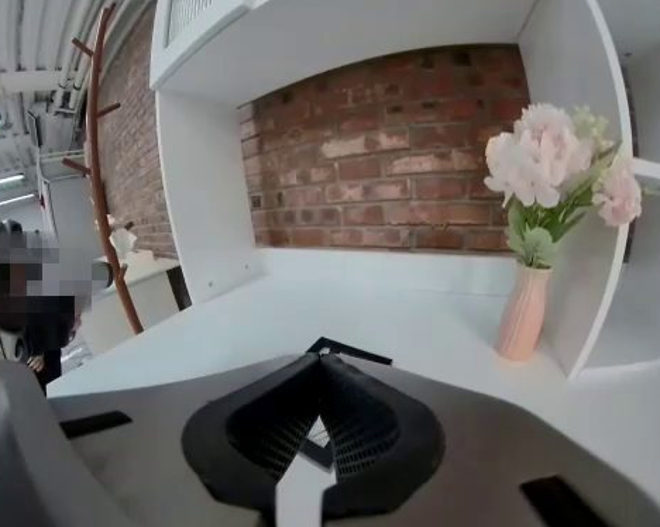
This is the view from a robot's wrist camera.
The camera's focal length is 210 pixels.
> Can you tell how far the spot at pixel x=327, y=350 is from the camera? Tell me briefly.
Roughly 31.1 cm.
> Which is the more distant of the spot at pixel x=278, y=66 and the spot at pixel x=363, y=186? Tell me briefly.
The spot at pixel x=363, y=186 is further away.
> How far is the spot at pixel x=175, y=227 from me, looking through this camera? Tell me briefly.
That's 40.6 cm.
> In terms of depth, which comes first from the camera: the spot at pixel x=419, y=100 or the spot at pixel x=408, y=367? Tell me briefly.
Should be the spot at pixel x=408, y=367.
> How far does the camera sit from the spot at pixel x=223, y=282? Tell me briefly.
Roughly 54.1 cm.
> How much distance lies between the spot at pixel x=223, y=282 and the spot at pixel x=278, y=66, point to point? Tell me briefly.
Close to 54.0 cm.
